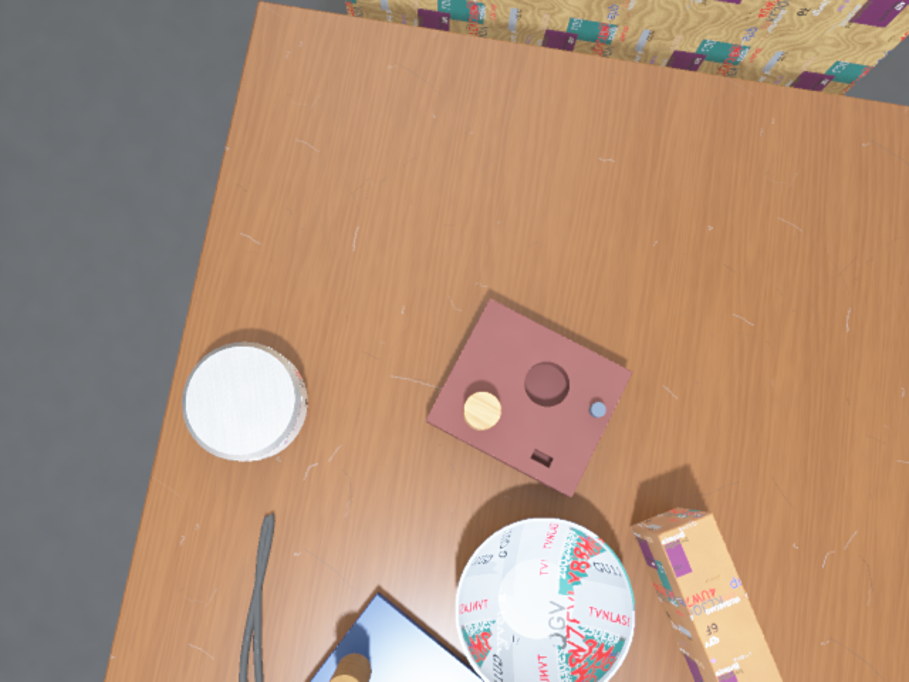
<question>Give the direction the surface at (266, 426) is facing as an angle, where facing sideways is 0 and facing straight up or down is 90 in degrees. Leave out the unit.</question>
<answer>90</answer>
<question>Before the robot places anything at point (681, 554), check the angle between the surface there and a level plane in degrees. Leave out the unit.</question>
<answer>0</answer>
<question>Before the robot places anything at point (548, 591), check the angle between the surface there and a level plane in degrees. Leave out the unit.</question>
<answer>0</answer>
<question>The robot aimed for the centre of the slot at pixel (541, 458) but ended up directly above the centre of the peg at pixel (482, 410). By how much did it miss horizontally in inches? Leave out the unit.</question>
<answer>2</answer>
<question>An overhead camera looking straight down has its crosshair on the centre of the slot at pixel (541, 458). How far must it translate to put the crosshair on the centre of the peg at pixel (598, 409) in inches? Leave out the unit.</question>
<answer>2</answer>
